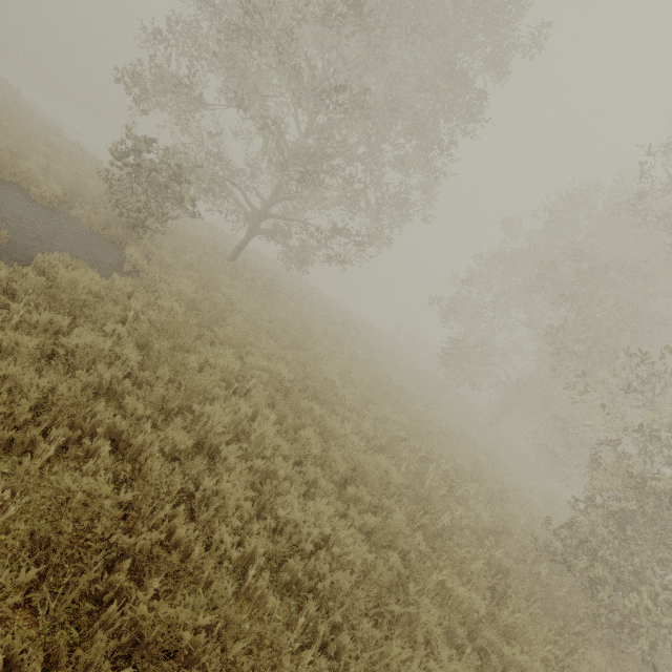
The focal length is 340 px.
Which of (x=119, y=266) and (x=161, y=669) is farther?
(x=119, y=266)

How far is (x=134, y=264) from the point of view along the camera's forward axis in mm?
9516

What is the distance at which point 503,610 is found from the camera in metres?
5.44

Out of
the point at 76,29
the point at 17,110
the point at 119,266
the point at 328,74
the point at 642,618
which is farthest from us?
the point at 76,29

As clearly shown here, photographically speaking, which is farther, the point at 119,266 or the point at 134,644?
the point at 119,266

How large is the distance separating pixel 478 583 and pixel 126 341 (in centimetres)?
695

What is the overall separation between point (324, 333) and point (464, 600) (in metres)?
12.0

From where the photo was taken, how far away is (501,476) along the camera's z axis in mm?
12242

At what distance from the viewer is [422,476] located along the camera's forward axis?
802cm

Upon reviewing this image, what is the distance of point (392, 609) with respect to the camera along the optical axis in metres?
4.00

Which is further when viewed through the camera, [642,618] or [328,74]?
[328,74]

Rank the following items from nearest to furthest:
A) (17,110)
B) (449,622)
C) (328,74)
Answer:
1. (449,622)
2. (328,74)
3. (17,110)

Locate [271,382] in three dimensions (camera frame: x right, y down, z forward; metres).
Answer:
(-1.50, 1.08, 7.78)

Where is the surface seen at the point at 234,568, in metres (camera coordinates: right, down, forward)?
(-1.11, 2.54, 3.67)

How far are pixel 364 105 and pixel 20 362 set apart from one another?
33.0 ft

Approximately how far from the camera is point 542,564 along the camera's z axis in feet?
25.5

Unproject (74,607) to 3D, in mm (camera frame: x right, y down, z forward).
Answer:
(-1905, 1974, 2443)

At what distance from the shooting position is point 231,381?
6727 millimetres

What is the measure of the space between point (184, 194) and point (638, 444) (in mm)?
13675
